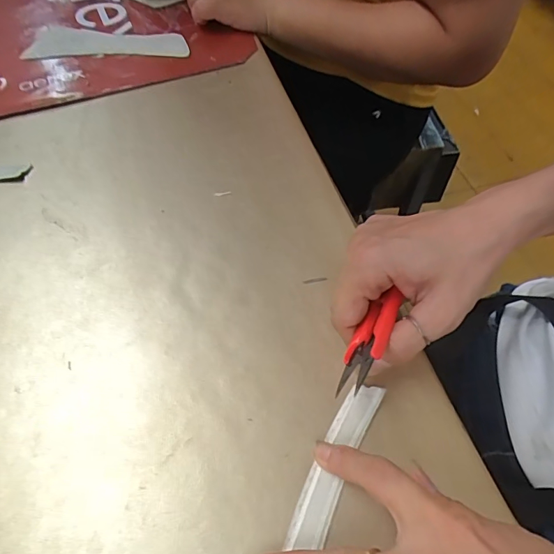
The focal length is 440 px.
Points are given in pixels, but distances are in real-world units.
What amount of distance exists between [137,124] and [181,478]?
298 millimetres

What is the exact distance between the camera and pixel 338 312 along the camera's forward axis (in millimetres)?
253

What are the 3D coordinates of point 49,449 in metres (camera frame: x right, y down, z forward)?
(-0.125, 0.095, 0.241)

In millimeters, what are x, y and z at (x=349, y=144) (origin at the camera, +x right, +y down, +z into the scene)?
(113, -206, 681)

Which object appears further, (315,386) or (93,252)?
(93,252)

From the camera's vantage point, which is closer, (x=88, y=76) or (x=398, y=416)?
(x=398, y=416)

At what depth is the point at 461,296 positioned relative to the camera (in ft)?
0.772

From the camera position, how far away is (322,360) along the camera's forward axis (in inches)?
10.69

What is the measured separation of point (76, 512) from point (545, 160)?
182.2 cm

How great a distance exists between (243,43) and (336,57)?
0.337ft

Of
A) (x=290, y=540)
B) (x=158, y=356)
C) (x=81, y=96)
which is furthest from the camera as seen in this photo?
(x=81, y=96)

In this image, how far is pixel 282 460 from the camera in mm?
240

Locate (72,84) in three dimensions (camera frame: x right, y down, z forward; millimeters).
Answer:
(-199, -188, 426)

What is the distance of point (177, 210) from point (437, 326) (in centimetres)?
20.7

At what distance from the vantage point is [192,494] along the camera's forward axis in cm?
23.0

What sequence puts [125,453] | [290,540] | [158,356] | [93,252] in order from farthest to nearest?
[93,252] > [158,356] > [125,453] > [290,540]

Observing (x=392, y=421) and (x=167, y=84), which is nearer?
(x=392, y=421)

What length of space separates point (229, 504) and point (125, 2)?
56.5cm

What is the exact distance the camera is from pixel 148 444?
0.244m

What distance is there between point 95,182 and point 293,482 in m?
0.271

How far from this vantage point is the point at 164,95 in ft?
1.362

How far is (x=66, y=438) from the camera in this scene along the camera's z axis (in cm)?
24.4

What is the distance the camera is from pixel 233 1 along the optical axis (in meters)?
0.447
